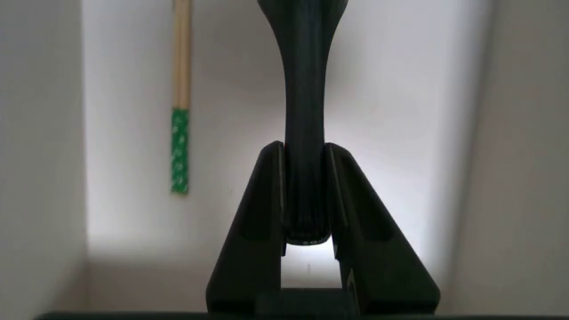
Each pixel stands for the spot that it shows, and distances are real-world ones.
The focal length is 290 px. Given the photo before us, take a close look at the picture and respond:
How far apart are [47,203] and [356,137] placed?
0.828 feet

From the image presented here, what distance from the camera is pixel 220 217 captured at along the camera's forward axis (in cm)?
26.6

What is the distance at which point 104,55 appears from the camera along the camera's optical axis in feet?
0.805

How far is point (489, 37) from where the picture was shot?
0.220m

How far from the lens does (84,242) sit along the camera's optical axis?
26.3 cm

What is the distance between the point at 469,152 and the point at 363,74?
10.8cm

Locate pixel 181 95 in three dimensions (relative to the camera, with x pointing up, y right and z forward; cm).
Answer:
(5.3, -8.6, 25.0)

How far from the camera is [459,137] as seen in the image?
24.5cm

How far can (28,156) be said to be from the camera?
20.0 centimetres

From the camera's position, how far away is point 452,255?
0.248 meters

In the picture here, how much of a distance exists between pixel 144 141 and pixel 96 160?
46 mm

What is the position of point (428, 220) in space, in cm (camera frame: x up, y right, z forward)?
(-5.7, 12.9, 25.8)

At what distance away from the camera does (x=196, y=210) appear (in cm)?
26.6

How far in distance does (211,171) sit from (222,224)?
0.050 m

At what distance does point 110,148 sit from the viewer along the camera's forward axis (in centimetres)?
25.7

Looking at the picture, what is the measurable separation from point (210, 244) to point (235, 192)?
0.055 metres

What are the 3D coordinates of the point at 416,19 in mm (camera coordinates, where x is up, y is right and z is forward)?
(117, 113, 246)

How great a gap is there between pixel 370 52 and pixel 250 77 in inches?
4.17
